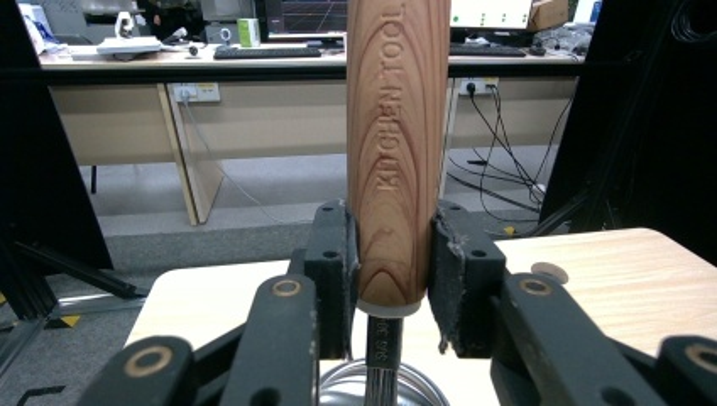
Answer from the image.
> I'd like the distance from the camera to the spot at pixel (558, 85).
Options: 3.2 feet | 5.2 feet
5.2 feet
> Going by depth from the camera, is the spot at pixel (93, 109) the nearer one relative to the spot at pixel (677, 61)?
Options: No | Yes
No
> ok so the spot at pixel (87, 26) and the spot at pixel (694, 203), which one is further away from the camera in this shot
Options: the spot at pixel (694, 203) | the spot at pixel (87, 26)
the spot at pixel (87, 26)
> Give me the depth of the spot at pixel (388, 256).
0.3 feet
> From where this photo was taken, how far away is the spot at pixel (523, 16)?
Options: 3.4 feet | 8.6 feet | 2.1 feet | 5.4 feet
5.4 feet
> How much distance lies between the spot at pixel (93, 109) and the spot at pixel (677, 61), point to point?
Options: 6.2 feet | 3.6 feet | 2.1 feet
6.2 feet
